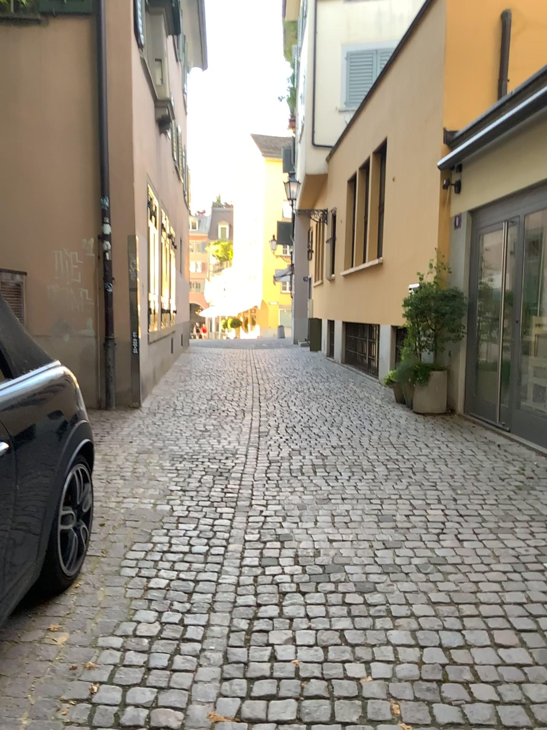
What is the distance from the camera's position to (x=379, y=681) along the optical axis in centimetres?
211

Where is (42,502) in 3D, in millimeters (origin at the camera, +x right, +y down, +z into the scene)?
(-844, 532, 2229)

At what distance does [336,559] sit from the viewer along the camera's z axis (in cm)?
310

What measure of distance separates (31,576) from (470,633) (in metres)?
1.66

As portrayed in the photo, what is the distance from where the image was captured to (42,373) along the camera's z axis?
7.70ft

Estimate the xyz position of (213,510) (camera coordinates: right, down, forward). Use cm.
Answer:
(-37, 98, 387)

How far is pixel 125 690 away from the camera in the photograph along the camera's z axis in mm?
2059

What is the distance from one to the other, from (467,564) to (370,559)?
0.47 m

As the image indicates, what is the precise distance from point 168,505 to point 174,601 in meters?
1.31

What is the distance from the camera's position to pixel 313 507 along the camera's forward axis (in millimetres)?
3916

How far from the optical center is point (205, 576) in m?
2.92

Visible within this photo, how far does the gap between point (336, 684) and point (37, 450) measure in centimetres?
135

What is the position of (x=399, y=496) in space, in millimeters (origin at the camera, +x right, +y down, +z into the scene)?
(854, 939, 4094)

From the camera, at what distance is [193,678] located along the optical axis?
2.13 metres

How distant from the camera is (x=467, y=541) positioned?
10.7 ft

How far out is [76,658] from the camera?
2.22m
